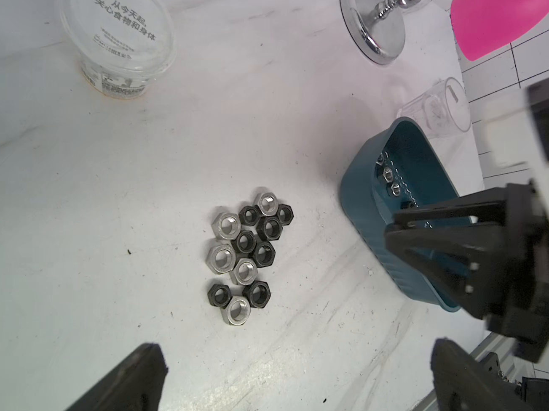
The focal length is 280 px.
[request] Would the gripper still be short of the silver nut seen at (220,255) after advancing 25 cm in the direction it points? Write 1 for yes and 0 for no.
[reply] 0
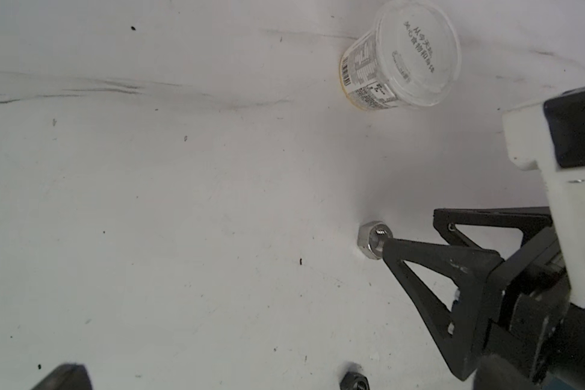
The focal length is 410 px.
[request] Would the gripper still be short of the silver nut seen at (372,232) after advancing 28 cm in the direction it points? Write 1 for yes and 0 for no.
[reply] 0
